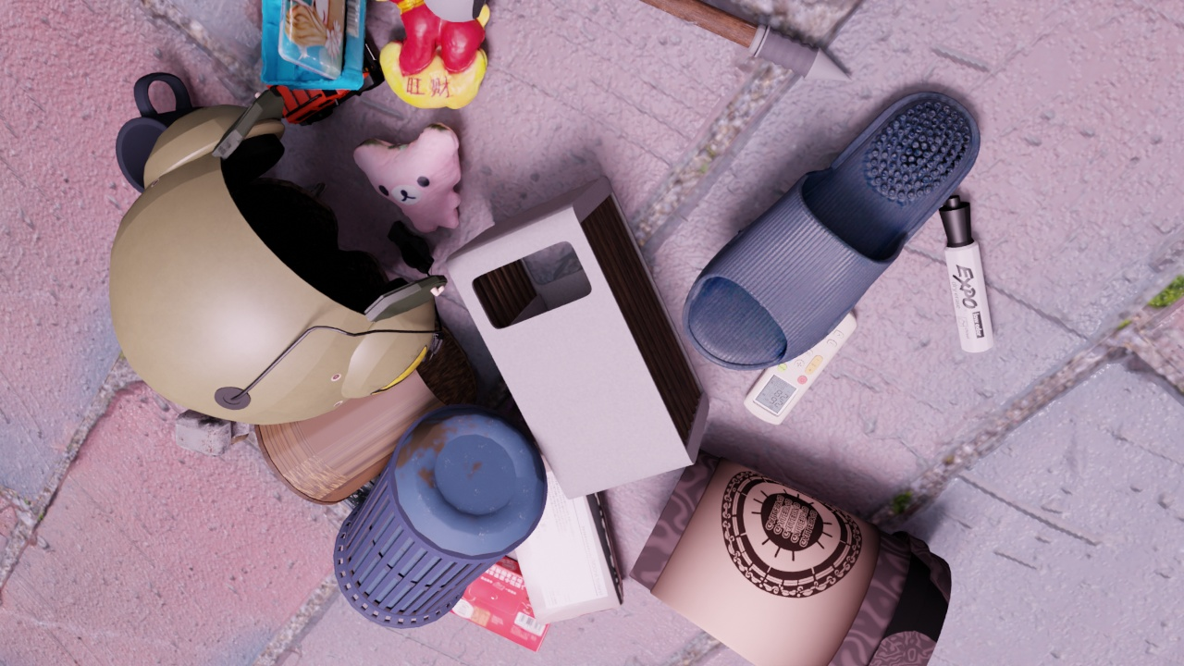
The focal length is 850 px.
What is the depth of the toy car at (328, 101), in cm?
72.4
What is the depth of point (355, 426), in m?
0.728
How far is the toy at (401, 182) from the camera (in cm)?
73.7
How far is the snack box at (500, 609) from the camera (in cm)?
90.6
